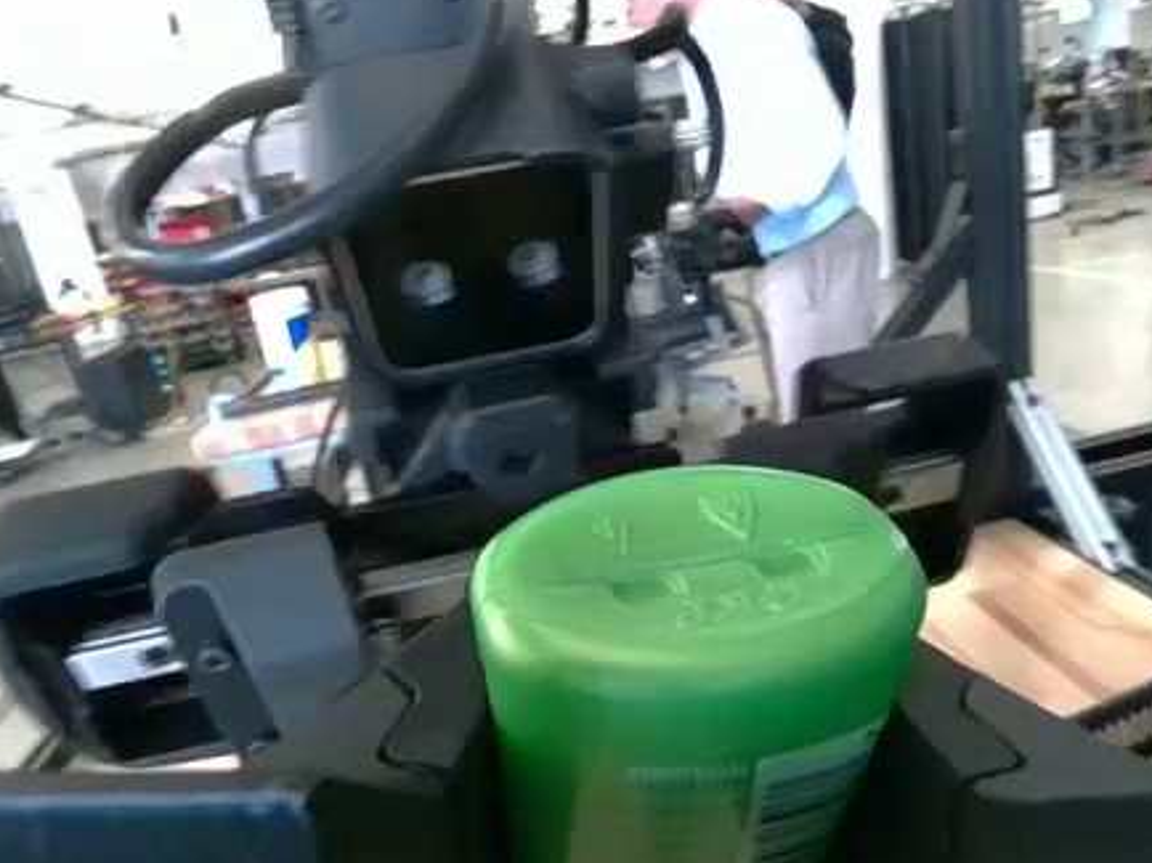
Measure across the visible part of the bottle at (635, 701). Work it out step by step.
Physical span ≈ 3.3 cm
Edges: (489, 701), (895, 701)
Apparent span = 895 − 489 = 406 px
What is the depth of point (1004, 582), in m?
0.616
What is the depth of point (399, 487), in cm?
16.9
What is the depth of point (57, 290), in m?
4.554
